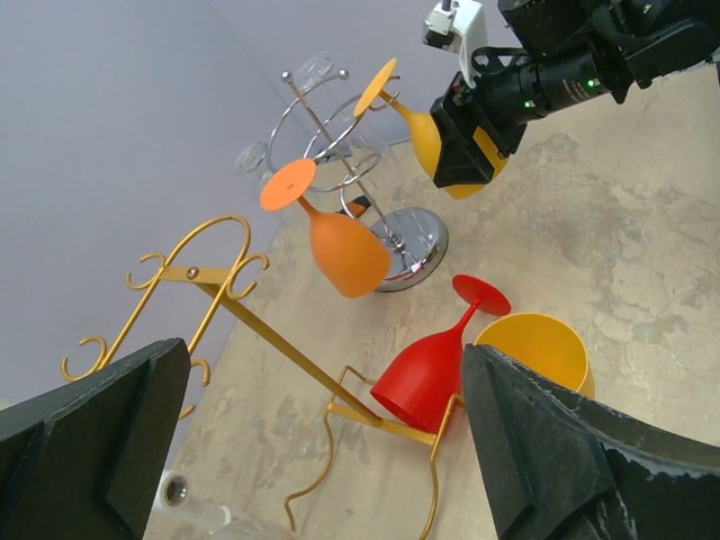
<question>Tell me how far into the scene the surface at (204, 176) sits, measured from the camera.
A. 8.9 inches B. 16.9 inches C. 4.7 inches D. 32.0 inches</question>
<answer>D</answer>
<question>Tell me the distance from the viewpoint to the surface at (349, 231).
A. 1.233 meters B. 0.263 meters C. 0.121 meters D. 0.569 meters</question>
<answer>D</answer>
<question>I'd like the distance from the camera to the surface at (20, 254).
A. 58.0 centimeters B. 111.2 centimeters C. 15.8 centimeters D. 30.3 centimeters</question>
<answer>A</answer>
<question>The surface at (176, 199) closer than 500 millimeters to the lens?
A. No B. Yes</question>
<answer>A</answer>
